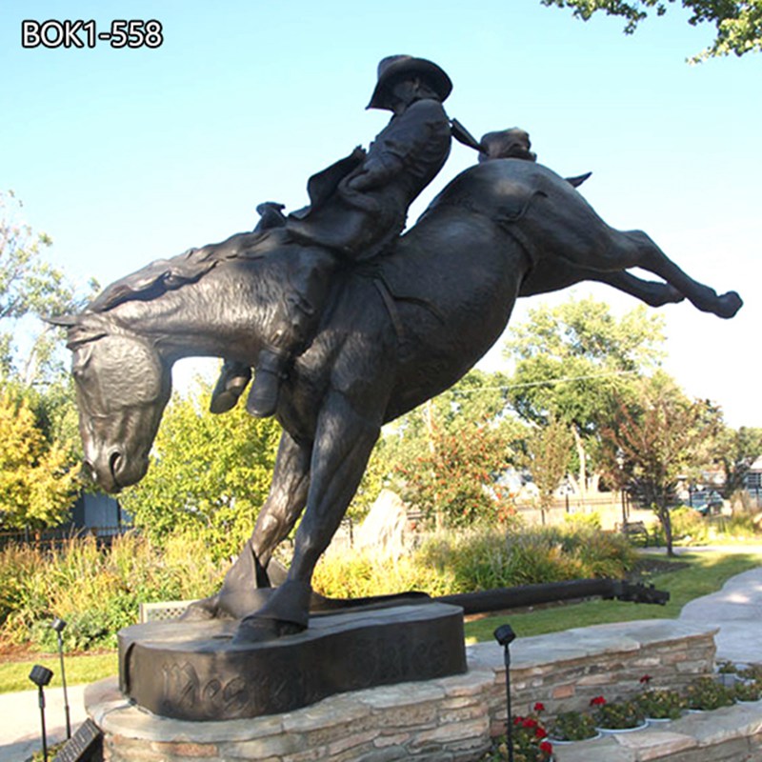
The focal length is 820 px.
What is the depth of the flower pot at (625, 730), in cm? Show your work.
Opposite edges: (597, 732), (648, 725)
True size ≈ 27.9 cm
Size in pixels = √((648 - 597)² + (732 - 725)²) = 51 px
Depth = focal length × true size / size in pixels = 820 × 27.9 / 51 = 448.6 cm
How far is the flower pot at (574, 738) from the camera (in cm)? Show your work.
Opposite edges: (548, 736), (601, 736)
True size ≈ 28.1 cm
Size in pixels = 601 - 548 = 53 px
Depth = focal length × true size / size in pixels = 820 × 28.1 / 53 = 434.8 cm
